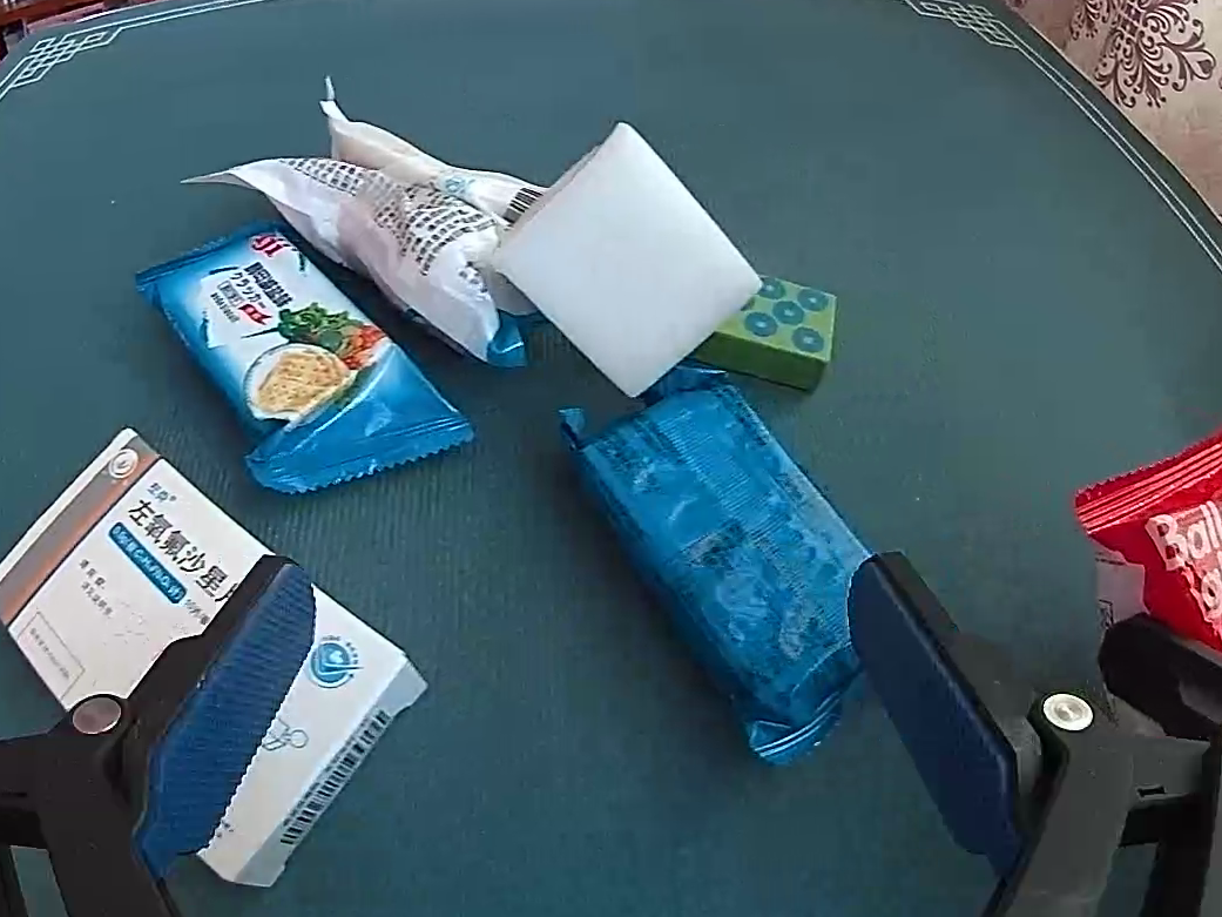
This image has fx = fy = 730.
Does the white block at (629, 268) stretch wider than 0.1 meters? Answer yes or no.

No

Quick one: the green brick at (780, 336) or the red Balloon glue packet, which is farther out from the camera?

green brick

